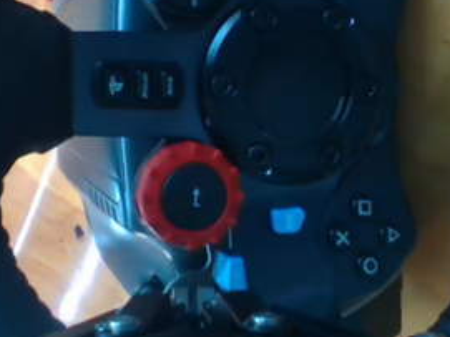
Input: In the real world, how wide is the red knob at (x=188, y=195)?
Output: 3.7 centimeters
